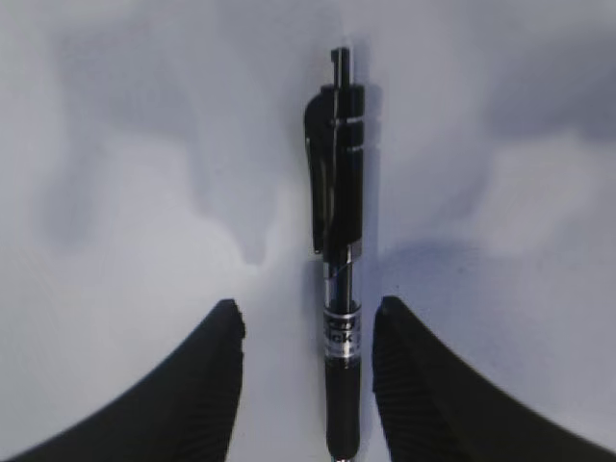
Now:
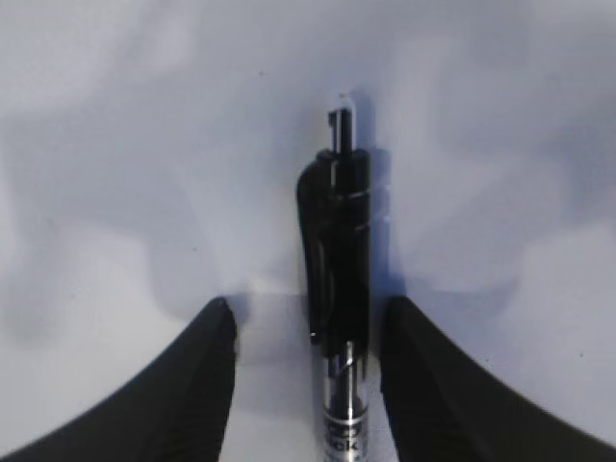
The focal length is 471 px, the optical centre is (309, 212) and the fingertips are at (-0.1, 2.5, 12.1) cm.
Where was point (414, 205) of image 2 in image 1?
[401, 134]
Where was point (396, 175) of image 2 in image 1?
[386, 109]
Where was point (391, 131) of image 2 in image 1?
[382, 69]
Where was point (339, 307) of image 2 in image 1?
[338, 218]
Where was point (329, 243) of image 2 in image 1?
[330, 162]
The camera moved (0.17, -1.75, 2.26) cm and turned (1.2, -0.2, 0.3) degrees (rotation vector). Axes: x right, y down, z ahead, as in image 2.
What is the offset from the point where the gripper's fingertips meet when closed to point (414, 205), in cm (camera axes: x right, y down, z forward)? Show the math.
Same point in image 1: (401, 134)
Lens distortion: small
Corrected for the turn = (401, 134) rotated by (-1.2, 0.2, -0.3) degrees = (402, 144)
Parallax in y = 144 - 205 = -61 px
Pixels from centre = 144 - 212 = -68 px
Depth = (focal length × move down - pixels from centre × move ahead) / parallax = (471 × (-1.75) - (-68) × 2.26) / (-61) = (-824.25 - (-153.68)) / (-61) = -670.57 / (-61) = 11.0 cm
Right of the camera = (x - centre x) × depth / focal length = (414 - 309) × 11.0 / 471 = 2.5 cm
Down from the camera = (y - centre y) × depth / focal length = (205 - 212) × 11.0 / 471 = -0.2 cm
Offset = (right, down, depth) - fingertips = (2.5, -0.2, 11.0) - (-0.1, 2.5, 12.1) = (2.6, -2.7, -1.1) cm
Between the fingers? no
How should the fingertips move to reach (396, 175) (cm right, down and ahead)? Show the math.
Same point in image 1: (386, 109)
Lens distortion: small
Corrected for the turn = (386, 109) rotated by (-1.2, 0.2, -0.3) degrees = (387, 119)
Parallax in y = 119 - 175 = -56 px
Pixels from centre = 119 - 212 = -93 px
Depth = (focal length × move down - pixels from centre × move ahead) / parallax = (471 × (-1.75) - (-93) × 2.26) / (-56) = (-824.25 - (-210.18)) / (-56) = -614.07 / (-56) = 11.0 cm
Right of the camera = (x - centre x) × depth / focal length = (396 - 309) × 11.0 / 471 = 2.0 cm
Down from the camera = (y - centre y) × depth / focal length = (175 - 212) × 11.0 / 471 = -0.9 cm
Offset = (right, down, depth) - fingertips = (2.0, -0.9, 11.0) - (-0.1, 2.5, 12.1) = (2.1, -3.4, -1.1) cm
Between the fingers? no
